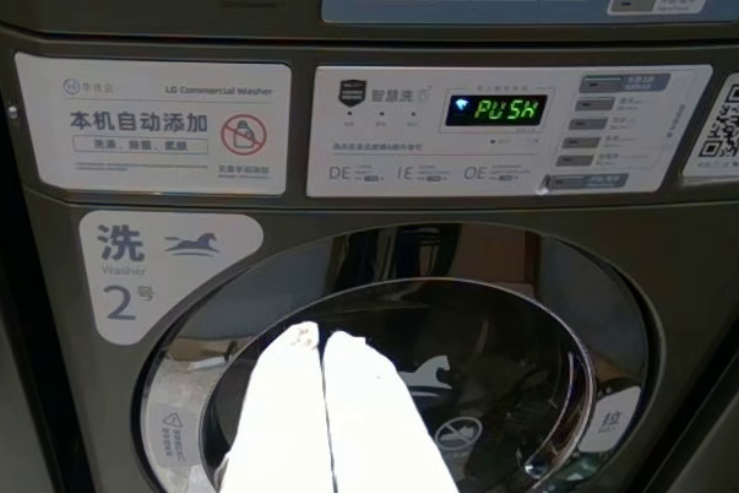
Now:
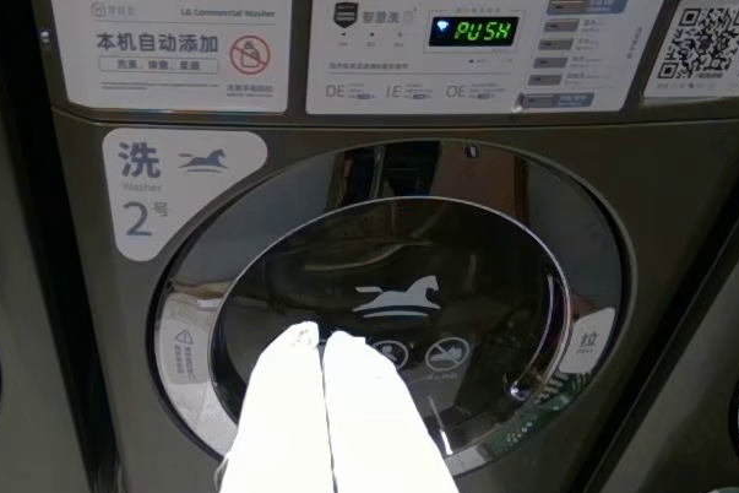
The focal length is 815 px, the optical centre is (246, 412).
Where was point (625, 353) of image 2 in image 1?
[649, 430]
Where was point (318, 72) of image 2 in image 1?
[320, 153]
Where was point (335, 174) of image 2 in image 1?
[338, 257]
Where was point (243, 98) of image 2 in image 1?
[236, 180]
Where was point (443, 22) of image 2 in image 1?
[461, 101]
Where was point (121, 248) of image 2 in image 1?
[103, 332]
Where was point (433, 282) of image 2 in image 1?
[444, 362]
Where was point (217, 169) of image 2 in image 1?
[207, 253]
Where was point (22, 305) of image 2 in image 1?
out of view
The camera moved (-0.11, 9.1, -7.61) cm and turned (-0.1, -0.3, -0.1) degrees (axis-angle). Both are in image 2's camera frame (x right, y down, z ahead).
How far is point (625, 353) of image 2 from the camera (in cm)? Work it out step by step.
In image 1: (649, 430)
Lens distortion: small
With the camera's turn undone = (649, 430) rotated by (0.1, 0.3, 0.1) degrees = (654, 429)
Parallax in y = 429 - 353 = 76 px
Pixels from centre = 429 - 412 = 17 px
Depth = (focal length * move down - pixels from centre * move ahead) / parallax = (815 * 9.1 - 17 * (-7.61)) / 76 = (7416.5 - (-129.37)) / 76 = 7545.87 / 76 = 99.3 cm
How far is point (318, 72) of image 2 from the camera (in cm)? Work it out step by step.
In image 1: (320, 153)
Lens distortion: small
With the camera's turn undone = (320, 153) rotated by (0.1, 0.3, 0.1) degrees = (325, 151)
Parallax in y = 151 - 72 = 79 px
Pixels from centre = 151 - 412 = -261 px
Depth = (focal length * move down - pixels from centre * move ahead) / parallax = (815 * 9.1 - (-261) * (-7.61)) / 79 = (7416.5 - 1986.21) / 79 = 5430.29 / 79 = 68.7 cm
